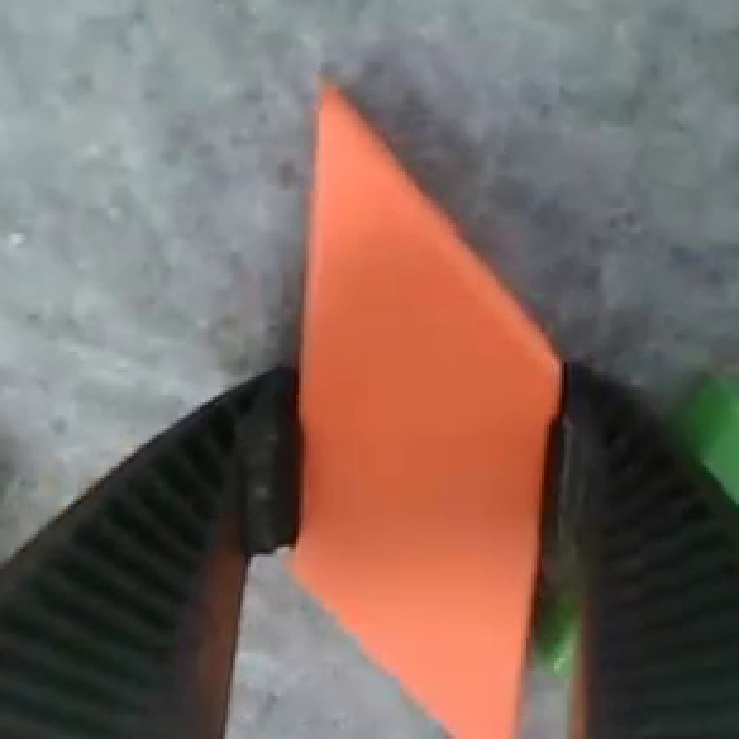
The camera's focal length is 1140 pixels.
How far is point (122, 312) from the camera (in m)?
0.115
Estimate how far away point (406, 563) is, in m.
0.117
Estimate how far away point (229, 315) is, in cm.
11.6
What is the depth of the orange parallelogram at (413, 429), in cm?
11.3
